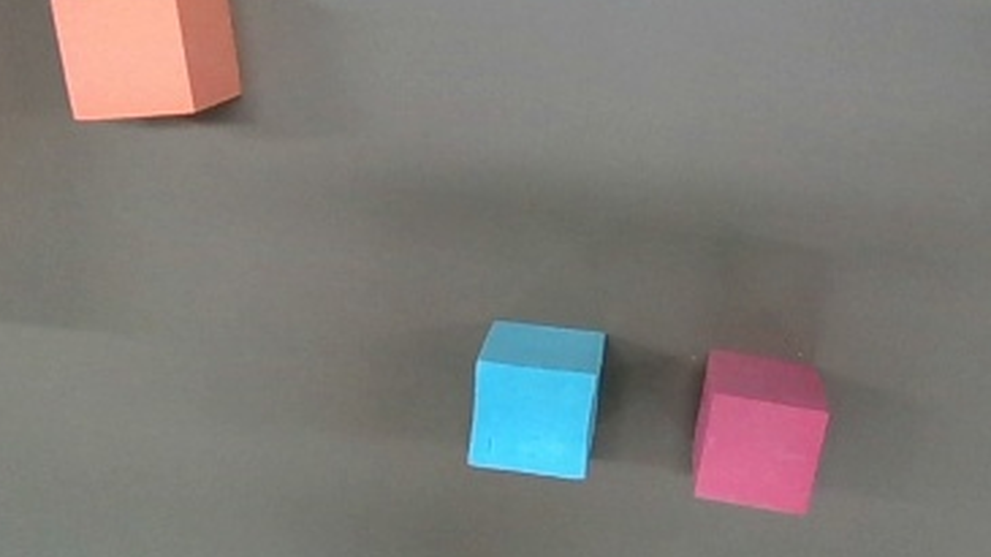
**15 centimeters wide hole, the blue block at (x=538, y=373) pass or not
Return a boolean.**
True

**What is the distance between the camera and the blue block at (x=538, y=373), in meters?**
0.522 meters.

